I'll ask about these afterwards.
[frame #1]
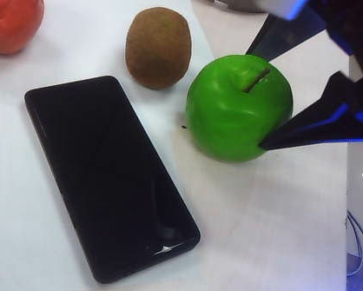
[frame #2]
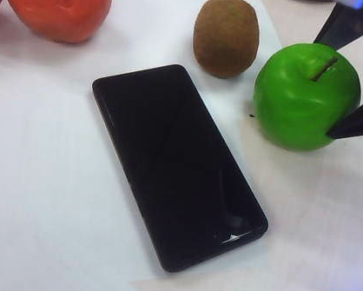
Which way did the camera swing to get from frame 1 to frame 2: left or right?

Left

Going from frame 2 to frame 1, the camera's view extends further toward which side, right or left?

Right

